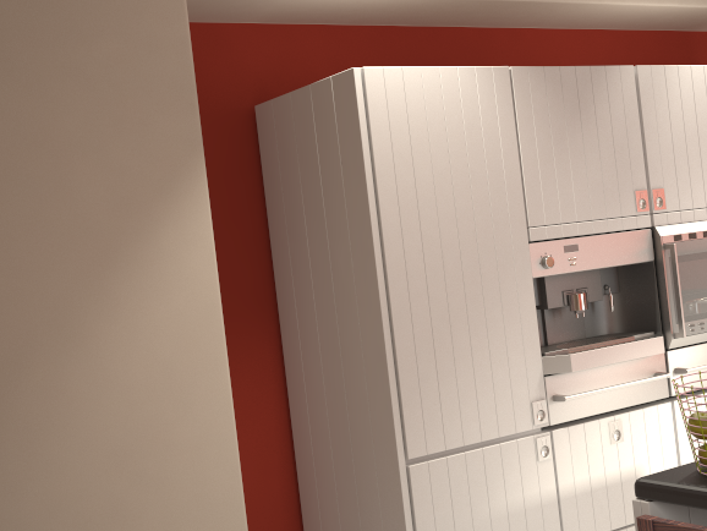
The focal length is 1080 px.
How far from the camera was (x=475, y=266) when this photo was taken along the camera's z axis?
370cm

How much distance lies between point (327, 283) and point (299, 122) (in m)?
0.57

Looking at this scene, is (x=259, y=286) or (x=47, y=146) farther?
(x=259, y=286)

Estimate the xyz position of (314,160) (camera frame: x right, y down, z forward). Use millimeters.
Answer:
(-133, -362, 3751)

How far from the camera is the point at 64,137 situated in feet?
10.8

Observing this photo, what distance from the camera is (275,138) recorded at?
13.0 ft

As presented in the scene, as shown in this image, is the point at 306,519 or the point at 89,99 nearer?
the point at 89,99

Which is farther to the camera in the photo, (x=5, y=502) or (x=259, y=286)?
(x=259, y=286)

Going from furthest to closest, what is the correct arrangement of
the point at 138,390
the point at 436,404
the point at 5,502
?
1. the point at 436,404
2. the point at 138,390
3. the point at 5,502

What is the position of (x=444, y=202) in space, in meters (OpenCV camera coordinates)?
(0.31, -0.21, 3.65)

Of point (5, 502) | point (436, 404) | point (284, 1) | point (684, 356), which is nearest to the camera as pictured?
point (5, 502)

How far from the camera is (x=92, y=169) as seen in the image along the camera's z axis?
3.32m

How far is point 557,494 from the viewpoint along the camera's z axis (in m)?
3.86

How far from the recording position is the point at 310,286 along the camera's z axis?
387 cm

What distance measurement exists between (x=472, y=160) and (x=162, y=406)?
1.33 m

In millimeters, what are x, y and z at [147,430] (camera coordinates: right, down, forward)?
(-641, 512, 3369)

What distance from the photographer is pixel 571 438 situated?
3.89 meters

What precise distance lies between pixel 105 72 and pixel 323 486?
1.65 meters

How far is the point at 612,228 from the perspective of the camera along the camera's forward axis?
13.3 feet

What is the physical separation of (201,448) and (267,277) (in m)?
0.85

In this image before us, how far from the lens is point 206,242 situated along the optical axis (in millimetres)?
3508

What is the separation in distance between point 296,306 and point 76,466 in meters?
1.06

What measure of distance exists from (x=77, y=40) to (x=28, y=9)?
0.55 feet
